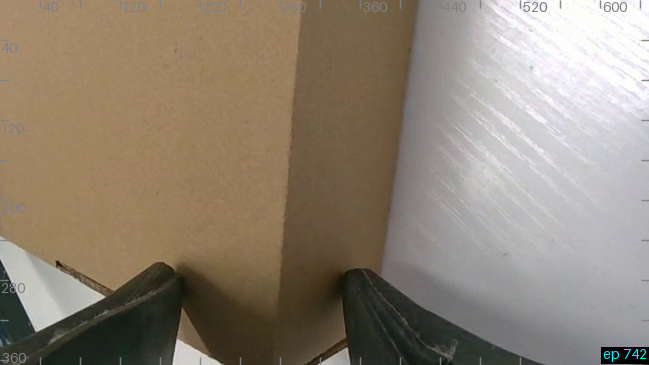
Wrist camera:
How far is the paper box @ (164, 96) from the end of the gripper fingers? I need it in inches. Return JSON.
{"value_in": 2.5}
